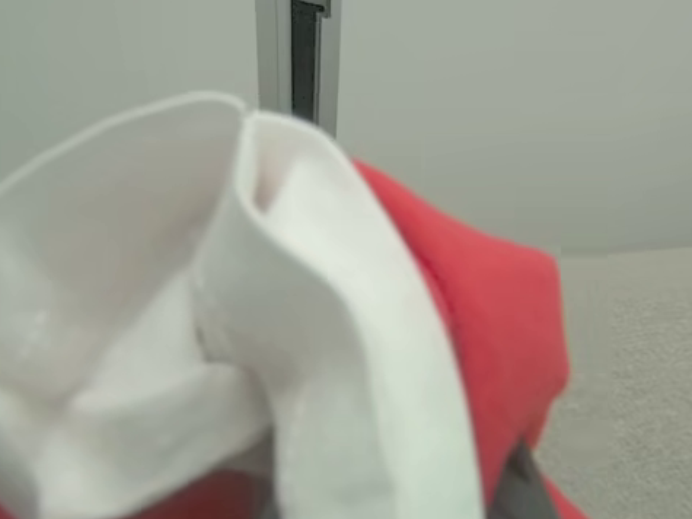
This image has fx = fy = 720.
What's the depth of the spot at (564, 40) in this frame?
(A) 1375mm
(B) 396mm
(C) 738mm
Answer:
C
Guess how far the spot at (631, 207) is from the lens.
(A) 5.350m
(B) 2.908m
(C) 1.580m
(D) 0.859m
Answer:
D
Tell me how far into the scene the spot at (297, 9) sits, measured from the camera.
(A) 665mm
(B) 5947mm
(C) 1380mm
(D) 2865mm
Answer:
A
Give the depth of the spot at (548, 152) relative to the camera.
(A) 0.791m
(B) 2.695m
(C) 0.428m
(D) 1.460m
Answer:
A
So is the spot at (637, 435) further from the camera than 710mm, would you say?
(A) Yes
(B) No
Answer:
B
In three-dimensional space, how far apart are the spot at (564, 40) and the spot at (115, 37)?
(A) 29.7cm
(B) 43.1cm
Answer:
B
